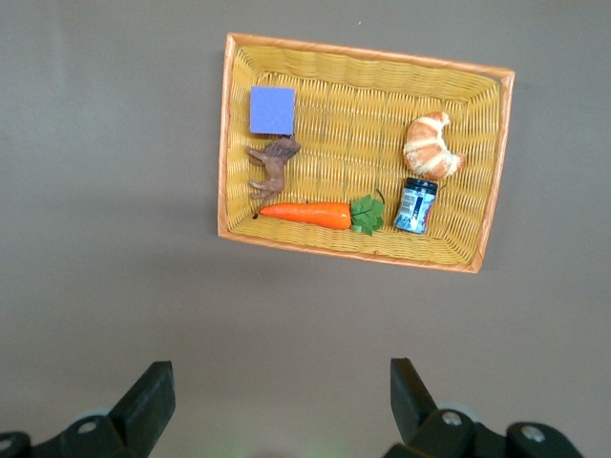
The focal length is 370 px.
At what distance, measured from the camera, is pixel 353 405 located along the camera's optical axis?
2.151ft

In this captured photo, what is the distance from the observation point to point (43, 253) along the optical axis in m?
0.623

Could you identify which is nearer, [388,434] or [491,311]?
[491,311]

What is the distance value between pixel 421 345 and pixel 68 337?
62.0cm

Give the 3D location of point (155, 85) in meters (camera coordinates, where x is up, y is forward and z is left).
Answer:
(0.226, 0.571, 0.237)

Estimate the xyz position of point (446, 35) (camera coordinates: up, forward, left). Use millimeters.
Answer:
(291, 547, -207)

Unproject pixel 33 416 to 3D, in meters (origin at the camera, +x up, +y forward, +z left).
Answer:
(-0.345, 0.678, 0.507)

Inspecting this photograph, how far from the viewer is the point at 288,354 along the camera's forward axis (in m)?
0.641

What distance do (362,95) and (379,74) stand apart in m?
0.046

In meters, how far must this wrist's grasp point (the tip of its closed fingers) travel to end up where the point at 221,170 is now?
0.400

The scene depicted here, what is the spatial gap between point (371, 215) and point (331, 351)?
10.01 inches

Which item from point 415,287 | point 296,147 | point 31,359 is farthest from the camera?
point 31,359

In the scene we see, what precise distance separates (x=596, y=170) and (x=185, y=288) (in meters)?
0.688

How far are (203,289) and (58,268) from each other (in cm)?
25.3

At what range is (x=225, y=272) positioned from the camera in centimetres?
61.9

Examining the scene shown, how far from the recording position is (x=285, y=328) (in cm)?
63.3

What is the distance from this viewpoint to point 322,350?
0.638m

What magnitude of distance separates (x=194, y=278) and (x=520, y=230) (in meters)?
0.542

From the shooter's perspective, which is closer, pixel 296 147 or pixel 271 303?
pixel 296 147

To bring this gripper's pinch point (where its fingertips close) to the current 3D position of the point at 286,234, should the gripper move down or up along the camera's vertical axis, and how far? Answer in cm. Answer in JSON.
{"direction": "up", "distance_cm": 5.4}

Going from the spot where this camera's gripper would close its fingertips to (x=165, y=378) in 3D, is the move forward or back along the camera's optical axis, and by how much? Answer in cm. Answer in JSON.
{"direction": "back", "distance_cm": 2.3}

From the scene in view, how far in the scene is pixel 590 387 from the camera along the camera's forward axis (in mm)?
636

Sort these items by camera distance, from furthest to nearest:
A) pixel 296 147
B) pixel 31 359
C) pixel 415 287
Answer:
pixel 31 359, pixel 415 287, pixel 296 147

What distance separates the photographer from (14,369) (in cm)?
66.2

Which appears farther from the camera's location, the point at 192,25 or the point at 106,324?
the point at 106,324

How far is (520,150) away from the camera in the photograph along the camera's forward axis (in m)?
0.571

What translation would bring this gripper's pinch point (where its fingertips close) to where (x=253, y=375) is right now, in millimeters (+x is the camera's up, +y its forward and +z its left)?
(-197, 487, 85)
